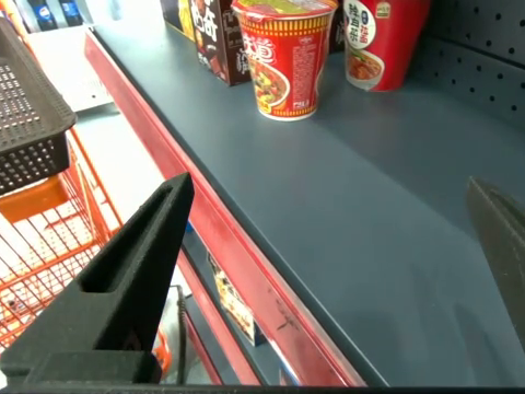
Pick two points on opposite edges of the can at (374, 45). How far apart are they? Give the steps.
Real span ~ 8.4 cm
Edges: (346, 45), (415, 45)
Span in pixels = 415 - 346 = 69 px
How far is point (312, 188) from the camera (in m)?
0.312
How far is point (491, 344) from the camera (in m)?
0.216
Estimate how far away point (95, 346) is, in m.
0.064
